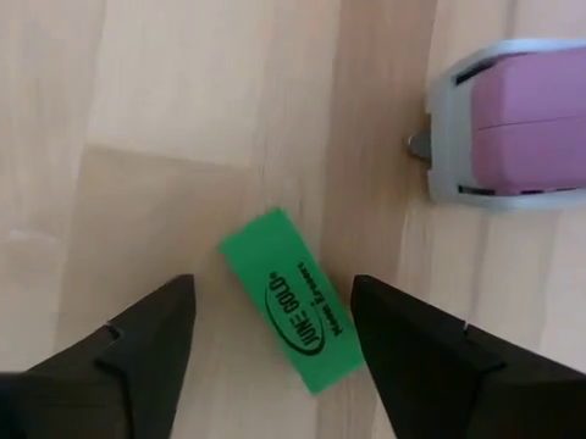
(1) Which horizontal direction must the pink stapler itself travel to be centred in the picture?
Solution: left
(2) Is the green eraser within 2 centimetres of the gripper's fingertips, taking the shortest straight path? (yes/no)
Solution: yes
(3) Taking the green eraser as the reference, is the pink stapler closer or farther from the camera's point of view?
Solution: closer
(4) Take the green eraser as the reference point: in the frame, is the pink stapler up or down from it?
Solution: up
